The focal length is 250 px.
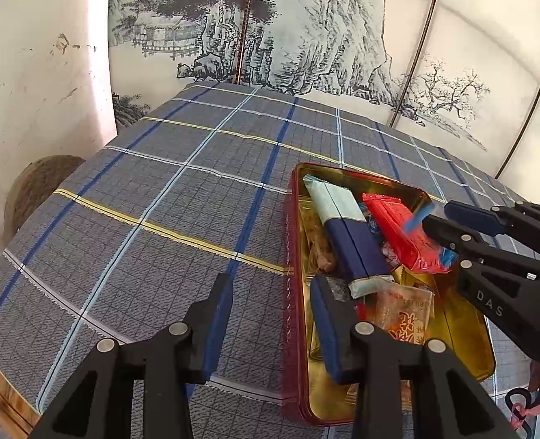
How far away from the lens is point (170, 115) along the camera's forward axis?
401 millimetres

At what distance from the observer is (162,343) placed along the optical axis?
6.7cm

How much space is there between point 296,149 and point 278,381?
317 millimetres

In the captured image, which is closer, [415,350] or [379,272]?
[415,350]

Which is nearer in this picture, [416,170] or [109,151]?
[109,151]

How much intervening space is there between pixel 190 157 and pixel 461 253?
31.8cm

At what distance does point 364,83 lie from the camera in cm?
61.1

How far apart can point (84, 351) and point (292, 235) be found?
191 mm

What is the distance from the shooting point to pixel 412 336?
0.426 ft

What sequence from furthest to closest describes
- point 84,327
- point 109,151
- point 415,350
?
point 109,151 → point 84,327 → point 415,350

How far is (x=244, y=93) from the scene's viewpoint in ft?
1.762

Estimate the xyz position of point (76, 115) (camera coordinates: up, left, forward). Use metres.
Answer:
(0.377, 0.707, 0.646)

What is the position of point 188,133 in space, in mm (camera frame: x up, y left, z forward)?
(135, 129, 364)

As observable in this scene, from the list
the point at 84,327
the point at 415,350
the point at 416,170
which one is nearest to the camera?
the point at 415,350

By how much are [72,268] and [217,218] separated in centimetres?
15.6

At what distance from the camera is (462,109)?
0.560 m

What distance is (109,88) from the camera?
0.688 meters

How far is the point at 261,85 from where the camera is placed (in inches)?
26.20

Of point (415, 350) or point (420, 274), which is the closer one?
point (415, 350)

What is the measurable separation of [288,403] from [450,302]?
0.192 meters

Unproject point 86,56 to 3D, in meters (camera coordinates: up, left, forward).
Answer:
(0.575, 0.655, 0.560)

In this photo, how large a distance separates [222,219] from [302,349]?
15.8 centimetres

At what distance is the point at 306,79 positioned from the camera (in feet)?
2.087
